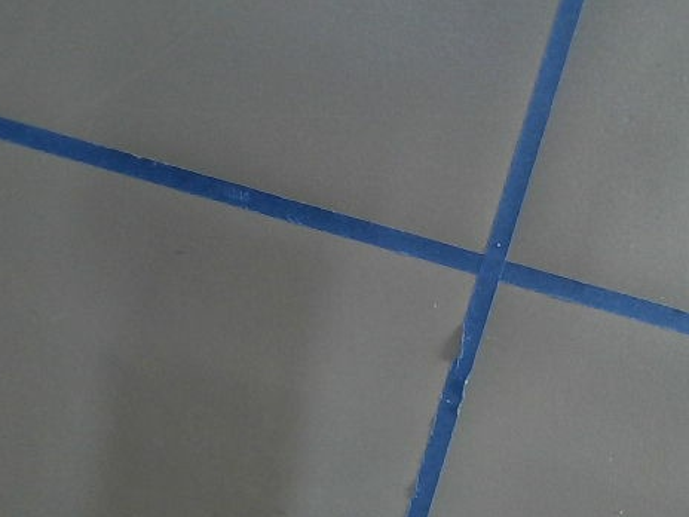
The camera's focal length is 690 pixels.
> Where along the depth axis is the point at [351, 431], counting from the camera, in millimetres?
321mm
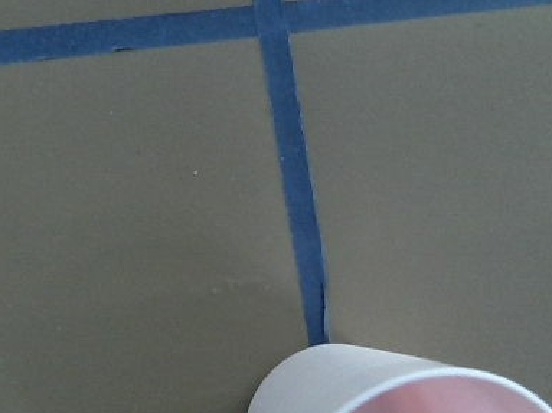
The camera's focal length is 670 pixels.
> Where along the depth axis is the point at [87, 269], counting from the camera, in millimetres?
204mm
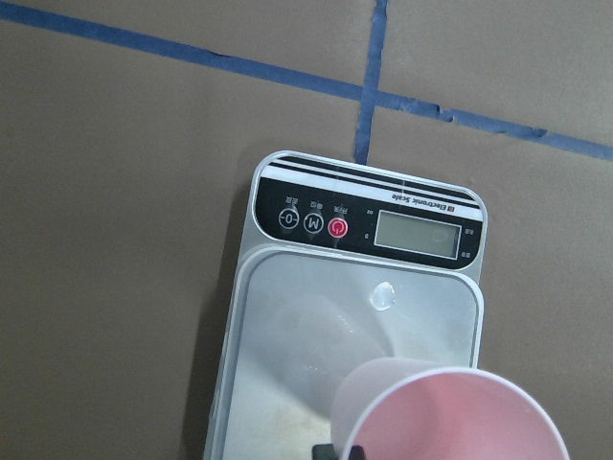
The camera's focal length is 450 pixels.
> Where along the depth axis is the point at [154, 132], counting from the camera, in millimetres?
259mm
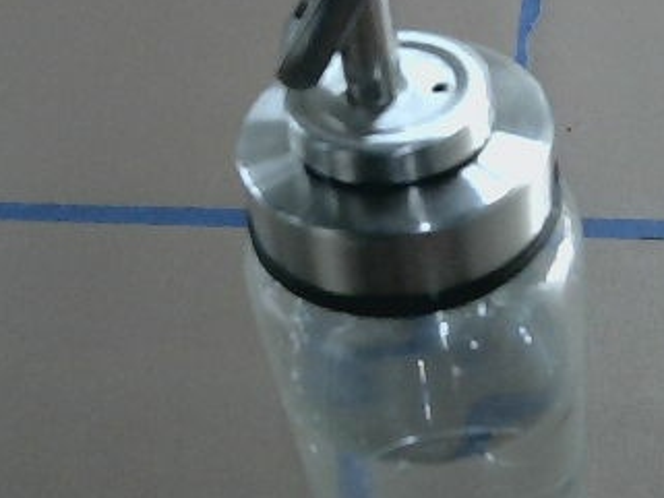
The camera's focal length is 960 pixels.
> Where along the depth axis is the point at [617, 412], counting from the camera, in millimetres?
299mm
